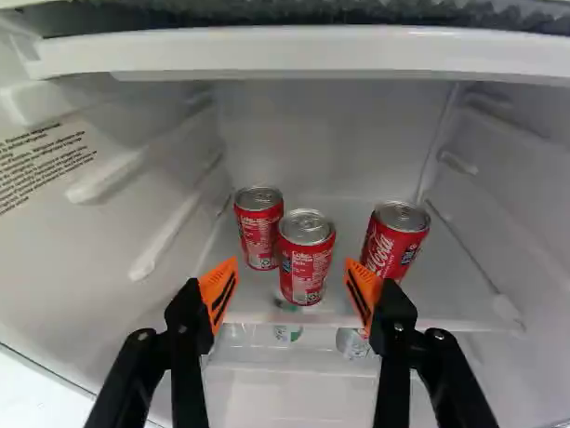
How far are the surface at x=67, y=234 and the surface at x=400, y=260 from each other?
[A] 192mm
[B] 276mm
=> [B]
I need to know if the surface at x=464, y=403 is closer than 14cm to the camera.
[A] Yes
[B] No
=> [A]
